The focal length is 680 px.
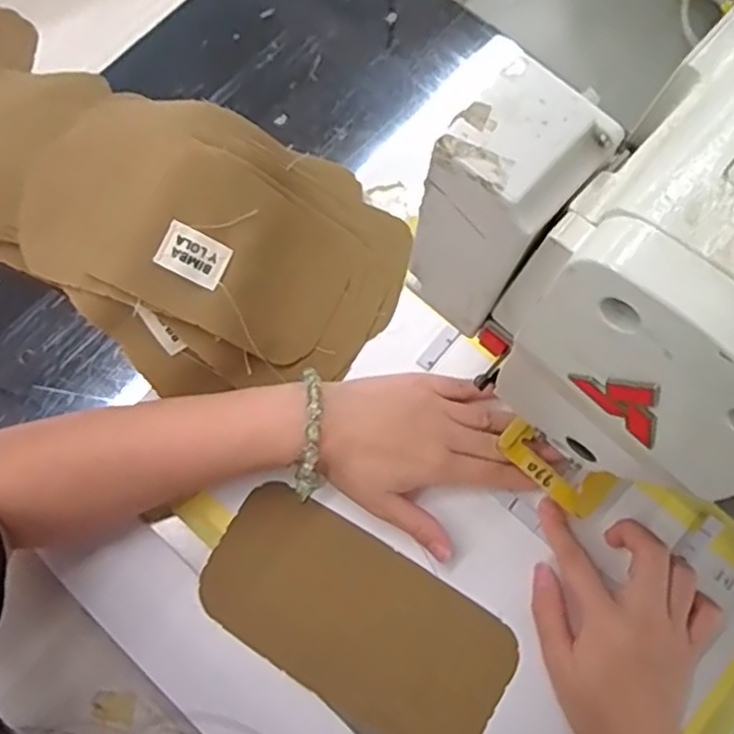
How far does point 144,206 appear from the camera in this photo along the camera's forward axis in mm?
398

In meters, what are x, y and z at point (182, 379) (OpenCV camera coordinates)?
(-0.114, 0.008, 0.419)

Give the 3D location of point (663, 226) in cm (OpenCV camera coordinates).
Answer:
(8.7, -4.1, 20.1)

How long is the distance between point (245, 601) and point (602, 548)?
0.722 ft

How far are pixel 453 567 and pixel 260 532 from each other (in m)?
0.123

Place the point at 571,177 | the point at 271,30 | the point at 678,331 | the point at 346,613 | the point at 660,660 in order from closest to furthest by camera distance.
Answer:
the point at 678,331 → the point at 571,177 → the point at 660,660 → the point at 346,613 → the point at 271,30

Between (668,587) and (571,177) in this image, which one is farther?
(668,587)

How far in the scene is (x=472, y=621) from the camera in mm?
417

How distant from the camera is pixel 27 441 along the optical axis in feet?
1.229

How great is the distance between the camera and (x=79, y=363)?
44.2cm

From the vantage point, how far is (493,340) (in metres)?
0.311

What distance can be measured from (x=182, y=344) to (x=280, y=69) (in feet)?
0.742

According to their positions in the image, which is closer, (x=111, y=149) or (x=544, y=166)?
(x=544, y=166)

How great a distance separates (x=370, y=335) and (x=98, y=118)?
0.753 ft

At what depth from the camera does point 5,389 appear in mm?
436

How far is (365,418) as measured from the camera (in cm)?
40.4

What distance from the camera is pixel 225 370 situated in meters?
0.419

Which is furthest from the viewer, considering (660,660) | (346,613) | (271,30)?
(271,30)

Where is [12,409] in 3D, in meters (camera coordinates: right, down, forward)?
(-0.227, 0.028, 0.432)

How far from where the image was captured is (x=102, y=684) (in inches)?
16.28

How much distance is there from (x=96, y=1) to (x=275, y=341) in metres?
0.329

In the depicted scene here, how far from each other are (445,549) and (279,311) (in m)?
0.178

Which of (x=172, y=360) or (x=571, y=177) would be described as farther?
(x=172, y=360)
